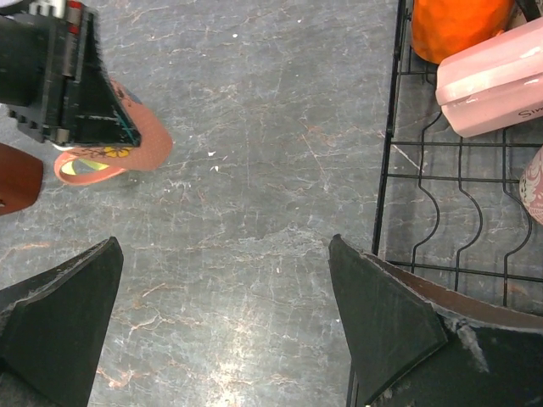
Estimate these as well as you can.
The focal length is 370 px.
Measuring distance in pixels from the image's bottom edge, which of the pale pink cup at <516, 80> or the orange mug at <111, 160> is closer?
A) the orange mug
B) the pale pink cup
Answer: A
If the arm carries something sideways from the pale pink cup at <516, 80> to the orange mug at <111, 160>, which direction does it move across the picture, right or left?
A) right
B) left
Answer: B
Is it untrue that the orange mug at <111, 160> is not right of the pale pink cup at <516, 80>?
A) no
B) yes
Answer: A
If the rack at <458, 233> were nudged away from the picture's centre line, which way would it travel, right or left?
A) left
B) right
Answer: B
